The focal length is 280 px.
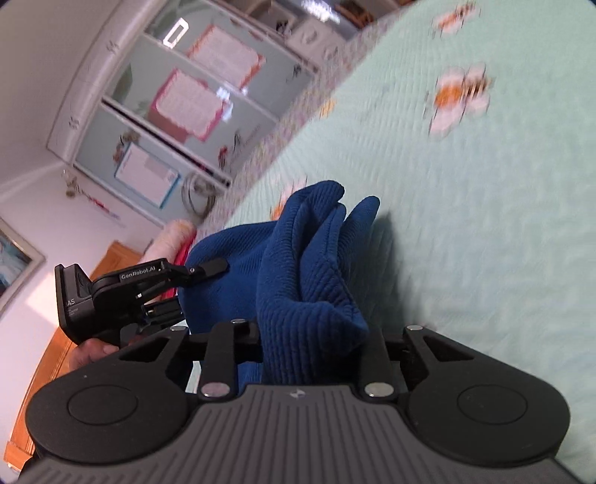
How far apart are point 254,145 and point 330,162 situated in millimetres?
2043

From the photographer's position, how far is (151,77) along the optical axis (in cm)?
187.0

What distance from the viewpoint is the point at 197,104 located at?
2.08m

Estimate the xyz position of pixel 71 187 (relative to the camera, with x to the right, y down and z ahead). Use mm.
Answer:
(-2084, -513, 1860)

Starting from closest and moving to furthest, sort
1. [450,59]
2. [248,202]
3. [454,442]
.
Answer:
[454,442] < [450,59] < [248,202]

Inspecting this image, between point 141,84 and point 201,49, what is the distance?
2.028 ft

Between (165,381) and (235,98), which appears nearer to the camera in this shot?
(165,381)

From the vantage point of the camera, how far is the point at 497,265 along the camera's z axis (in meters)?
0.15

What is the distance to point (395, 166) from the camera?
12.04 inches

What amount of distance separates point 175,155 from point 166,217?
648 millimetres

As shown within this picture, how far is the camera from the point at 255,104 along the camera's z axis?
216.2 cm

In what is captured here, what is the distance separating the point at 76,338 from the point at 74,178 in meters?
2.51

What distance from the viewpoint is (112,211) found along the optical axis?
84.73 inches

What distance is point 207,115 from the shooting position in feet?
7.04

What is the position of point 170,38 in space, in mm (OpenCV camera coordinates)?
(-1127, -1781, 1728)

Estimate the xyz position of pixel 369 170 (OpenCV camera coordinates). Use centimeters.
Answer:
(9.2, -9.7, 35.3)

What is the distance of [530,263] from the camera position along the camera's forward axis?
0.412 feet

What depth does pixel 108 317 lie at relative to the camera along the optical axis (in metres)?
0.21

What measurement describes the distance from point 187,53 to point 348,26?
302.5 centimetres

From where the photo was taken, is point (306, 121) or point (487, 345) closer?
point (487, 345)

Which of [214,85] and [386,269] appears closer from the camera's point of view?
[386,269]

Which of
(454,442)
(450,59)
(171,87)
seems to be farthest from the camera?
(171,87)

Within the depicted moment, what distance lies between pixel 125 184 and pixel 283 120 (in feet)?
6.26
